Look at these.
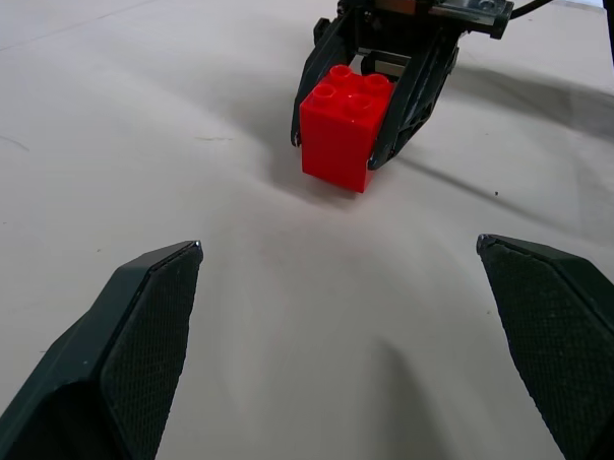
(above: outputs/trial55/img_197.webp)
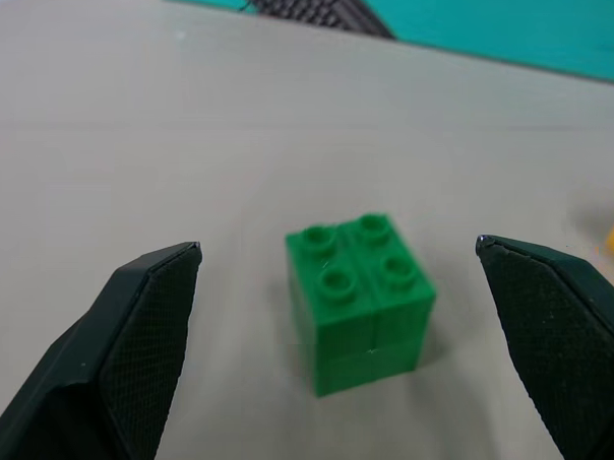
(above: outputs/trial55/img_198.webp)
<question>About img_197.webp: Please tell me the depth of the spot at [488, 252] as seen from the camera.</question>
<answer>The spot at [488, 252] sits 9.9 cm from the camera.</answer>
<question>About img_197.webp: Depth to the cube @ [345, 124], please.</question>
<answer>The cube @ [345, 124] appears at a camera distance of 15.6 cm.</answer>
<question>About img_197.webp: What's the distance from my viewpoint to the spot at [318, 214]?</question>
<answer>Looking through the camera, the spot at [318, 214] is about 17.4 cm away.</answer>
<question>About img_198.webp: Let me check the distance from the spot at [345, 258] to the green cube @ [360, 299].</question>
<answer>Between the spot at [345, 258] and the green cube @ [360, 299], the distance is 1.5 cm.</answer>
